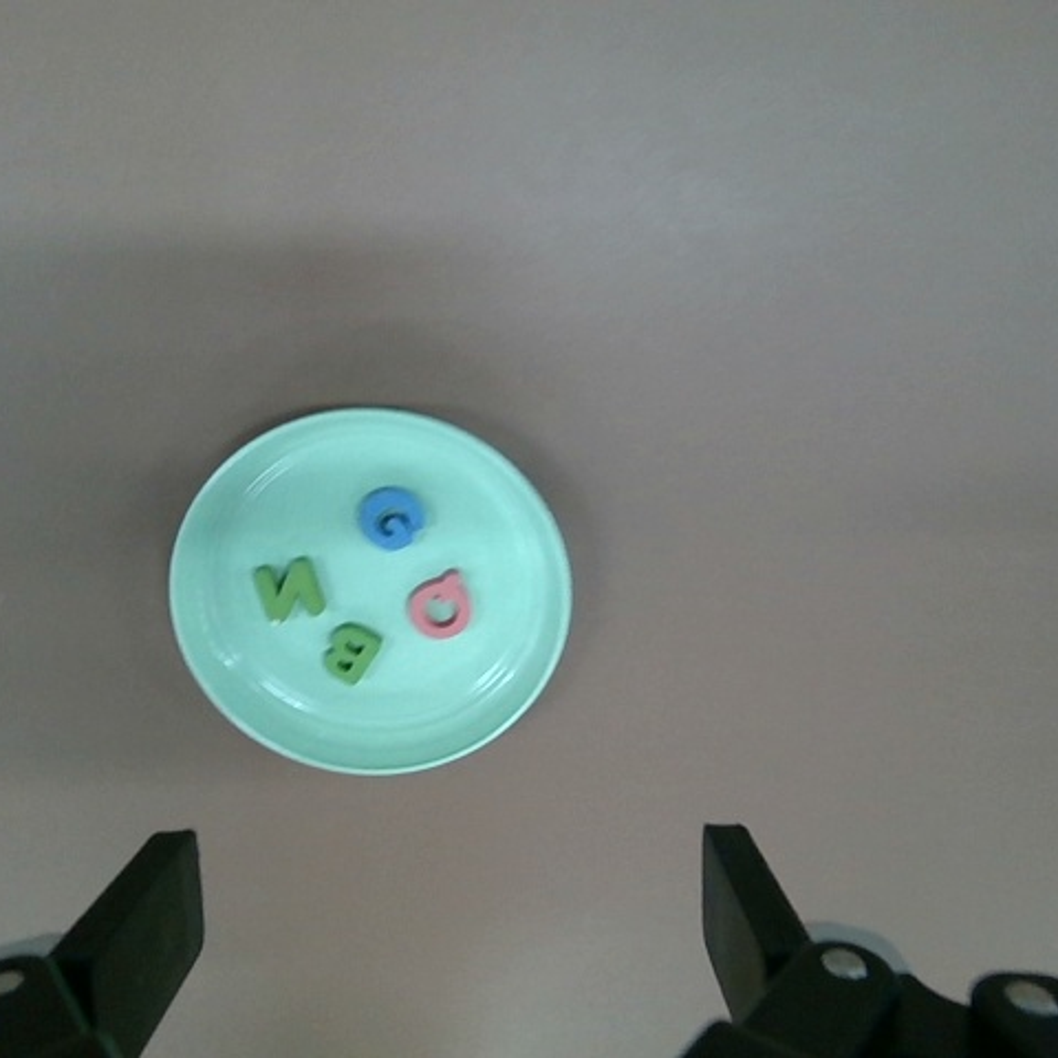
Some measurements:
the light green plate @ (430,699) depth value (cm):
47
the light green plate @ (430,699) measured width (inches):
8
